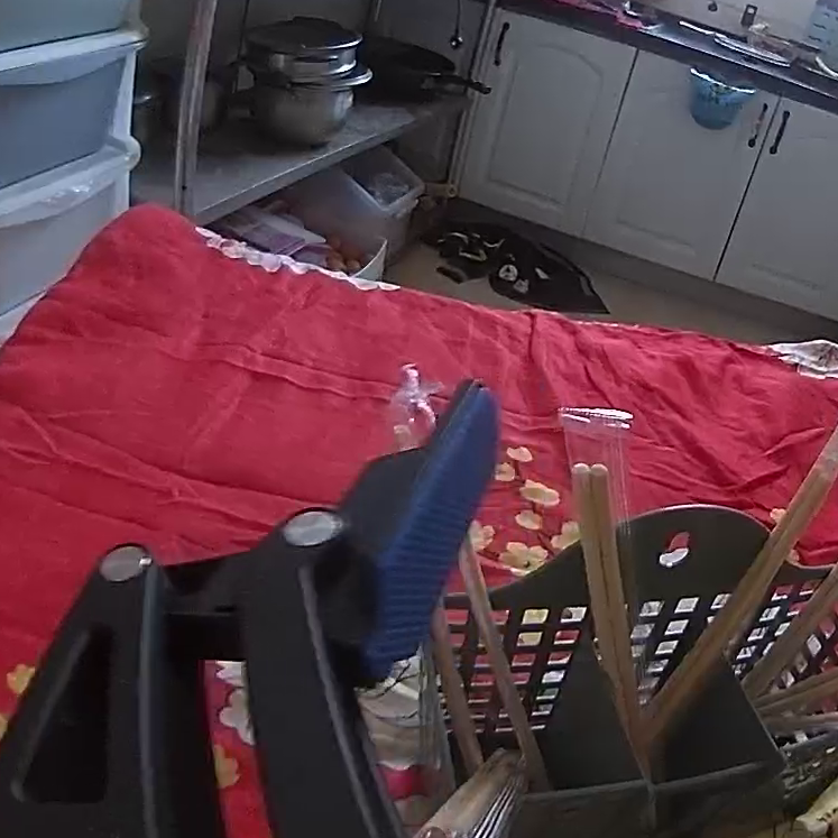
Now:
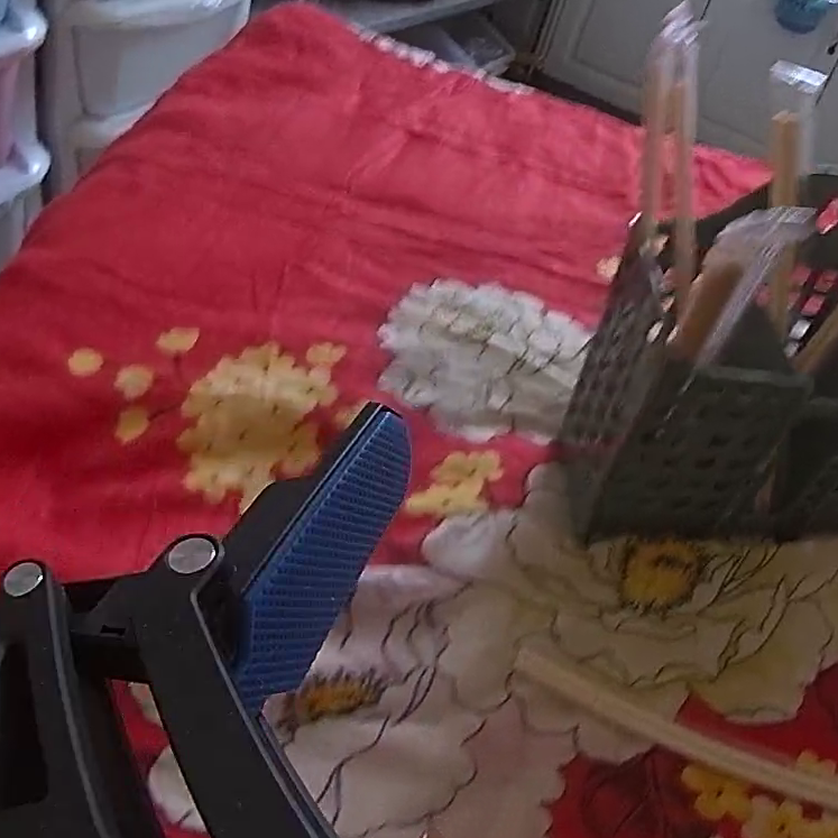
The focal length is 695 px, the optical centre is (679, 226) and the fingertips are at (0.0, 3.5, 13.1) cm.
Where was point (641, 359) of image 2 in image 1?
[467, 746]
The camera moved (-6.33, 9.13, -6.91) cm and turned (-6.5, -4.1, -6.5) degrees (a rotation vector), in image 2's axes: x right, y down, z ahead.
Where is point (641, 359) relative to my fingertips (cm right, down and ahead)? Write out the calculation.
Same point in image 1: (467, 746)
Lens distortion: too large to triangulate
Estimated depth ≈ 24.6 cm
Right of the camera = (x − centre x) × depth / focal length = (641 − 679) × 24.6 / 695 = -1.3 cm
Down from the camera = (y − centre y) × depth / focal length = (359 − 226) × 24.6 / 695 = 4.7 cm
Offset = (right, down, depth) − fingertips = (-1.3, 4.7, 24.6) − (0.0, 3.5, 13.1) = (-1.3, 1.2, 11.5) cm
If I closed now, would that point be between the fingertips? no
